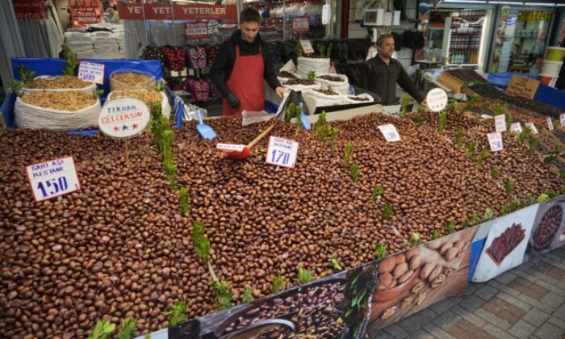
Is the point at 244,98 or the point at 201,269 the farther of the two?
the point at 244,98

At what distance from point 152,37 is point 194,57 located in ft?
3.03

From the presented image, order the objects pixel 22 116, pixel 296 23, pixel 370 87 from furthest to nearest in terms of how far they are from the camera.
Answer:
pixel 296 23 → pixel 370 87 → pixel 22 116

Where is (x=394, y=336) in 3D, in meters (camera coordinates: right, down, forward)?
(0.68, 1.02, 2.17)

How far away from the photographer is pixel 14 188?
5.39 feet

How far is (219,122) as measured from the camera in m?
3.05

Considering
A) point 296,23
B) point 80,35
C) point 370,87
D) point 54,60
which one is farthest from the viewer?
point 296,23

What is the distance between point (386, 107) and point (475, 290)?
1.98 m

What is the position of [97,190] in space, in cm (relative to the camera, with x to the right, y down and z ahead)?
(-91, 11, 175)

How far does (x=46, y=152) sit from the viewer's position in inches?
84.6

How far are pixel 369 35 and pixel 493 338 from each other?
600 centimetres

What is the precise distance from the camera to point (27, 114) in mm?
2590

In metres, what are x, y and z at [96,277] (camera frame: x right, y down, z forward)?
(-0.77, 0.44, 1.47)

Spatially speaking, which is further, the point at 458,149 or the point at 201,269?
the point at 458,149

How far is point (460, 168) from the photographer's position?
8.86 ft

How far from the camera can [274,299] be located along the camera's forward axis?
1.57 meters

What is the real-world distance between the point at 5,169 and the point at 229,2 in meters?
5.47

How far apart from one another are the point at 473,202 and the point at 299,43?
425 cm

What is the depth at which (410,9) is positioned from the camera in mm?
7219

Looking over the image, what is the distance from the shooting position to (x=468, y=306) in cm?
242

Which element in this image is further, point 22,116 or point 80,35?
point 80,35

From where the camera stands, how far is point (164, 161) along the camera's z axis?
2.02 meters

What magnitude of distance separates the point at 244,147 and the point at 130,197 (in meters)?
0.67
